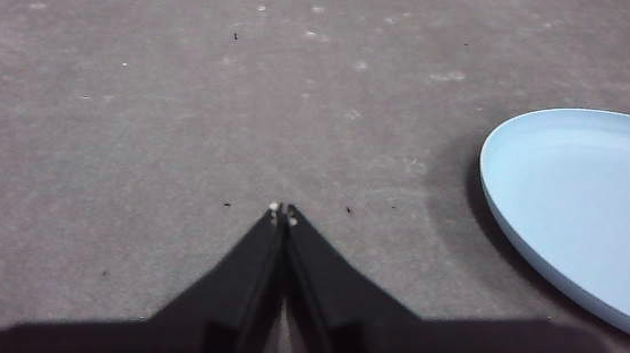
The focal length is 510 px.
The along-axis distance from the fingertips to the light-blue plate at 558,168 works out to 20.2 cm.
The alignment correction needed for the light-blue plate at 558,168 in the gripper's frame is 18.6 cm to the right and 8.2 cm down.
